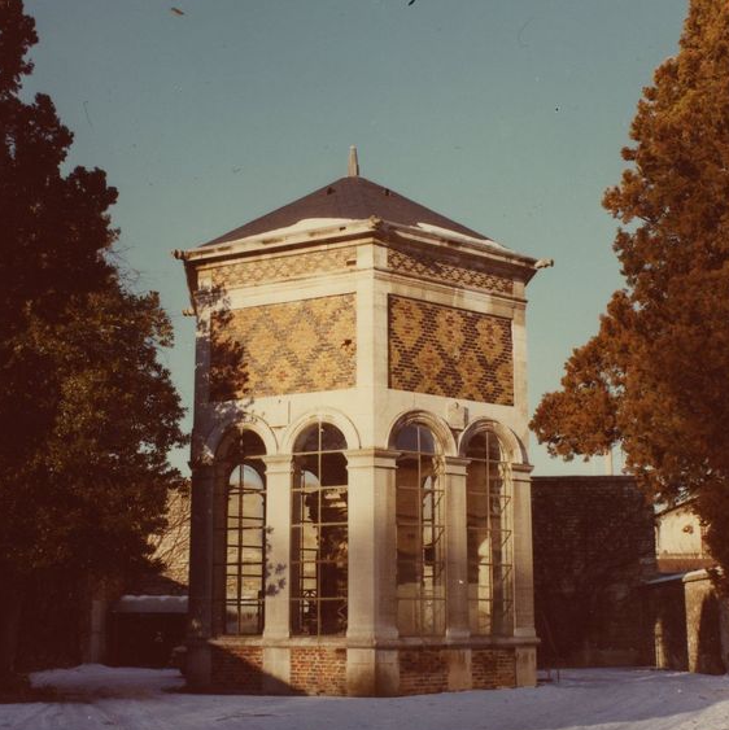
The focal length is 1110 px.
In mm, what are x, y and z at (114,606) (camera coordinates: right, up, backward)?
(-7508, -7255, -33336)

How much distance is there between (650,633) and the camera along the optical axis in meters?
30.5

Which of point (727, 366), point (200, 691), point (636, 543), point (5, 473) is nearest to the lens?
point (727, 366)

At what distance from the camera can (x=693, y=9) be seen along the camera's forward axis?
14.8 metres

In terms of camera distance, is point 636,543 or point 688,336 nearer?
point 688,336

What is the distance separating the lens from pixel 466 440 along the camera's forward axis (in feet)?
68.2

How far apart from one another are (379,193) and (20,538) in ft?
34.6

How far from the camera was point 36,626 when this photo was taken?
2933 centimetres

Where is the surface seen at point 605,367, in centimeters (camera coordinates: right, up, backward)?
(482, -5, -2241)

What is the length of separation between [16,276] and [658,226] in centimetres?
741

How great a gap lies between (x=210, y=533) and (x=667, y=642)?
46.2 ft

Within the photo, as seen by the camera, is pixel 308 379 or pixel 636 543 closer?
pixel 308 379

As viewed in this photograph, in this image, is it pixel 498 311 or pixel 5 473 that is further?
pixel 498 311

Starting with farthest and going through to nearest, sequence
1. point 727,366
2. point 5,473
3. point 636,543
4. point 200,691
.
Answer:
point 636,543 → point 200,691 → point 5,473 → point 727,366

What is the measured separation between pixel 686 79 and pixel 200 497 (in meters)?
11.5

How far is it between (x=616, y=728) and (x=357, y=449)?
25.2 feet

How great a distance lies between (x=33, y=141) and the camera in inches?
516

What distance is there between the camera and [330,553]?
78.0 feet

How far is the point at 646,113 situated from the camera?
51.4 ft

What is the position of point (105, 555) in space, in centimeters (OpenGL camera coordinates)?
(-452, -333, -1937)

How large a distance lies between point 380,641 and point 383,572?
3.77 feet

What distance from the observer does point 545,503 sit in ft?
104

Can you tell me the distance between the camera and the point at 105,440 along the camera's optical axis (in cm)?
1957
